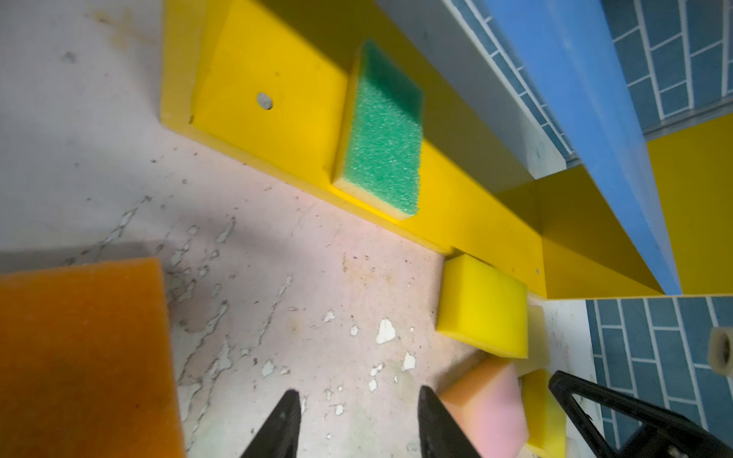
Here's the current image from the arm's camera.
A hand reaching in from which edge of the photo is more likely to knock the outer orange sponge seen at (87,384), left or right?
left
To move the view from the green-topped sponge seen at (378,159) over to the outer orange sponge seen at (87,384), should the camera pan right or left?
left
